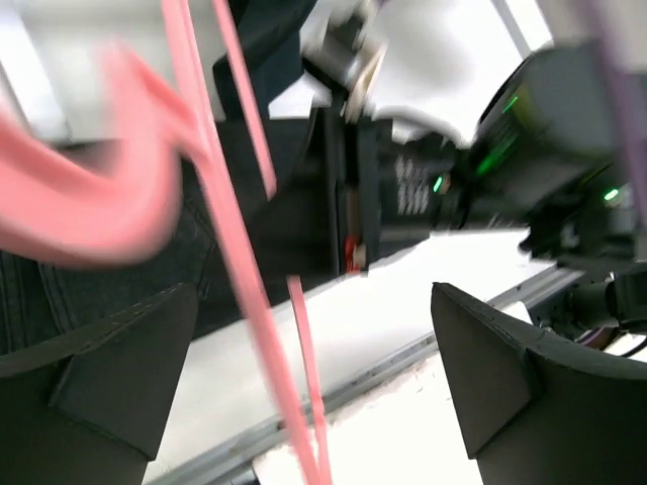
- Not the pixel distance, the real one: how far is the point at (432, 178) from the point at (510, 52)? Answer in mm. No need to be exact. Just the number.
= 589
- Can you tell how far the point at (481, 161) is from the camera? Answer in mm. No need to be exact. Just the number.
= 208
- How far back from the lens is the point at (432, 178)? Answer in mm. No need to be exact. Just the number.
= 229
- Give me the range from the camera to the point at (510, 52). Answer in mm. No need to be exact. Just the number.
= 671
